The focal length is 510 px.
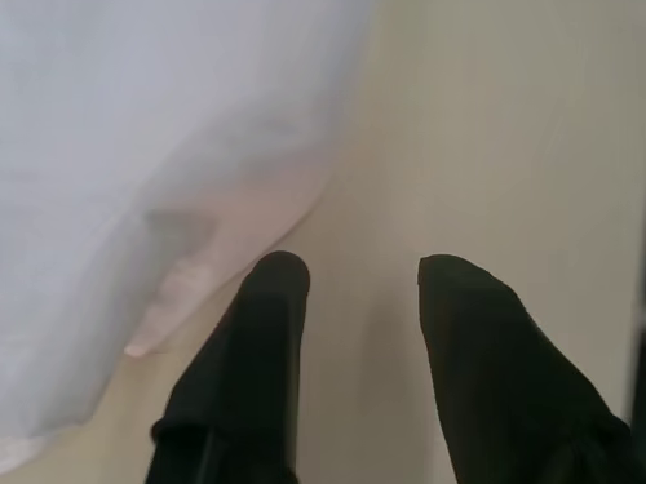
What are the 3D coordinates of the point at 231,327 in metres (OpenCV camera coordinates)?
(-0.012, 0.012, 0.070)

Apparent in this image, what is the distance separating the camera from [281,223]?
12.9cm

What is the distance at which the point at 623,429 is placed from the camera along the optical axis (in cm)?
6.1

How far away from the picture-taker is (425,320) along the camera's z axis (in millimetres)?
91

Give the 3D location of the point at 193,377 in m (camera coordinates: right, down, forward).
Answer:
(-0.016, 0.017, 0.065)

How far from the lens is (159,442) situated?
6.1 centimetres

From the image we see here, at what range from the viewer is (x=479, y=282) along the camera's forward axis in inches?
3.22

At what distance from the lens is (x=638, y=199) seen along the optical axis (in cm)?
14.7

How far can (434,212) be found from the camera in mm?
136

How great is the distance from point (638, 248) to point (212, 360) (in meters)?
0.132

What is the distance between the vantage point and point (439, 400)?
8.4cm

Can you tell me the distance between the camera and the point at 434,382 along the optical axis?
8.9cm

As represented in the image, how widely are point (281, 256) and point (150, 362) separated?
0.047 m

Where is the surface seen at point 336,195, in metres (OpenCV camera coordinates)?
(0.004, -0.012, 0.133)
